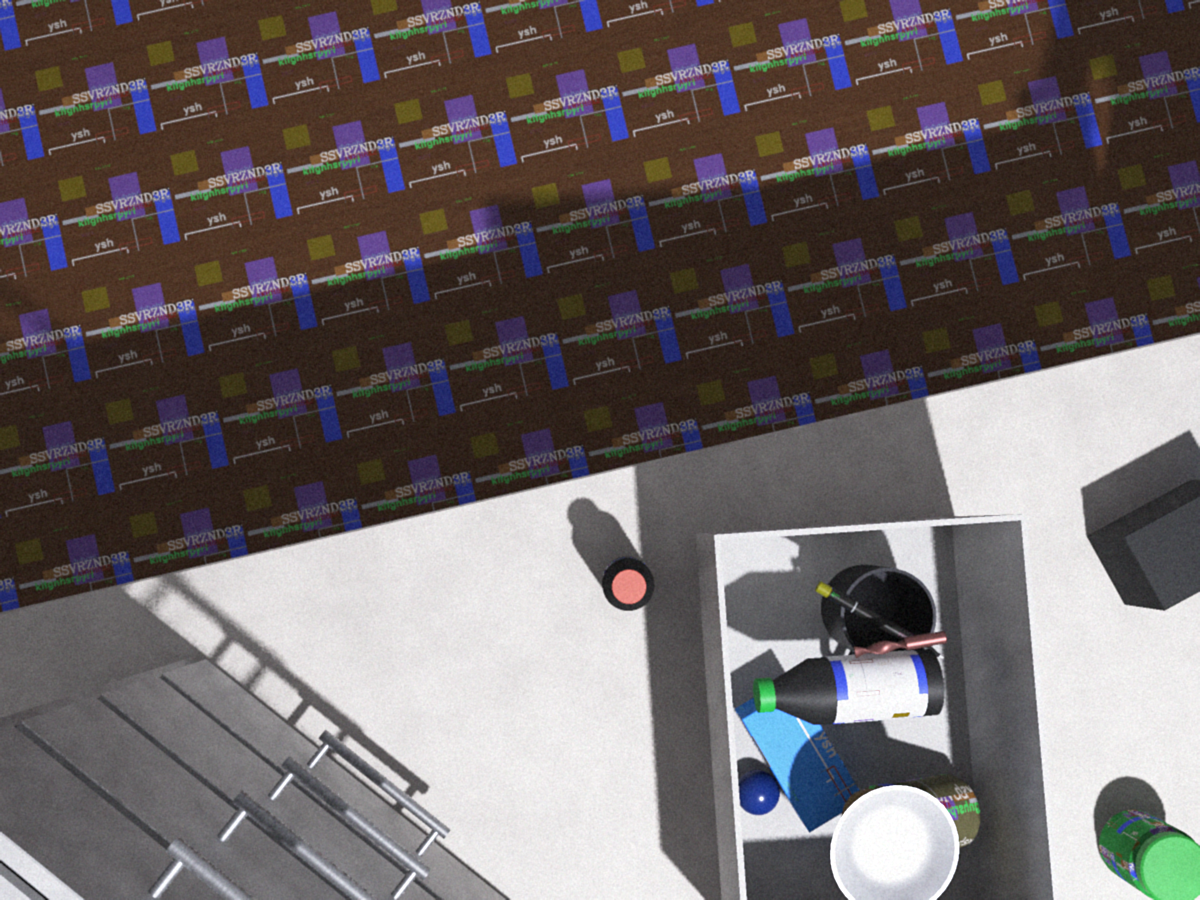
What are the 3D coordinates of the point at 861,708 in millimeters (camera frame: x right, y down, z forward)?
(225, 223, 1122)

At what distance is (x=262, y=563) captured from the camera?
1.301 m

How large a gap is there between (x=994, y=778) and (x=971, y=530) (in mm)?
230

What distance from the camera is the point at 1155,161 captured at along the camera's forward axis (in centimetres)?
205.1

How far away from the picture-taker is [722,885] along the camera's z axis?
1.257 metres

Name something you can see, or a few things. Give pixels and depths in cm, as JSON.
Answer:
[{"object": "bottle", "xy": [856, 688], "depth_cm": 111.9}, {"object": "jar", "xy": [1151, 856], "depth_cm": 118.4}]

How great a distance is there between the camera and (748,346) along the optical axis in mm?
2035

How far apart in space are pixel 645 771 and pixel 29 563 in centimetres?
118.9

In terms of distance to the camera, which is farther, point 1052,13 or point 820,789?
point 1052,13

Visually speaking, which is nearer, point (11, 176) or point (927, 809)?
point (927, 809)

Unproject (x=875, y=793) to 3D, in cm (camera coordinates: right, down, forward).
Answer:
(23.6, 29.4, 111.6)

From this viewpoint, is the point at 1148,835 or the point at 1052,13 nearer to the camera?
the point at 1148,835

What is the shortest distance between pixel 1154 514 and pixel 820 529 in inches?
14.65

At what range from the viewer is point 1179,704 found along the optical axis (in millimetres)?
1291

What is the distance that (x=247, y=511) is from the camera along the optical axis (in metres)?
2.022

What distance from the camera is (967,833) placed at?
1209 millimetres

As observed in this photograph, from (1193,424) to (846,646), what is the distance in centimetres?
42.6

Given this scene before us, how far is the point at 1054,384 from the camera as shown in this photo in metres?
1.310
